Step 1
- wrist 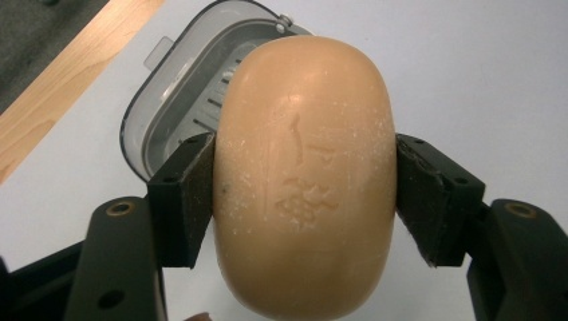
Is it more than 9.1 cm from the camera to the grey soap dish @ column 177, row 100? Yes
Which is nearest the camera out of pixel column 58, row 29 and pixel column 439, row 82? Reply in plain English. pixel column 439, row 82
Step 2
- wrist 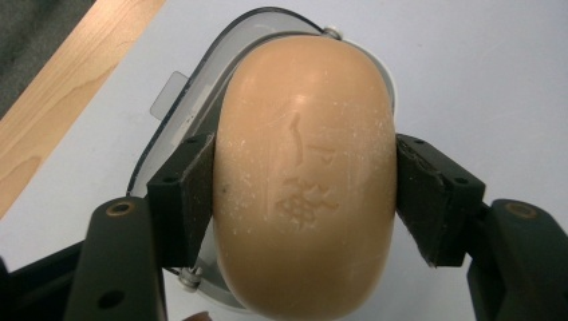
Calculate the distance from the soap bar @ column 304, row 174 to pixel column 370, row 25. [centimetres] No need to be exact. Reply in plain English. Around 14 cm, point to point.
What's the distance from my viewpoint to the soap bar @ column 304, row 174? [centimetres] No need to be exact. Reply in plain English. I'd say 8 cm.
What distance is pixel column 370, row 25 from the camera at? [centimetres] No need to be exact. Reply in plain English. 18 cm or so.
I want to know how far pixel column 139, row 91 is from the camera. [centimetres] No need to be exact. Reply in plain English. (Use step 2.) 18 cm or so.
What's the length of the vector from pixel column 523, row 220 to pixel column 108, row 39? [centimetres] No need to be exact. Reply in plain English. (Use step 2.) About 25 cm apart.
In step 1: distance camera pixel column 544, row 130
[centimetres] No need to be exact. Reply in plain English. Maybe 20 cm.
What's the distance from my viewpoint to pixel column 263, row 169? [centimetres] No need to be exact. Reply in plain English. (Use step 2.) Roughly 8 cm.
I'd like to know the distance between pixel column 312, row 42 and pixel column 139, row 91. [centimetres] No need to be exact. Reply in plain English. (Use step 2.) Around 14 cm, point to point.
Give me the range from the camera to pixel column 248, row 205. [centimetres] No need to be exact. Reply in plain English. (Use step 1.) 8 cm, roughly.
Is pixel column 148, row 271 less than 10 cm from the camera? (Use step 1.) Yes
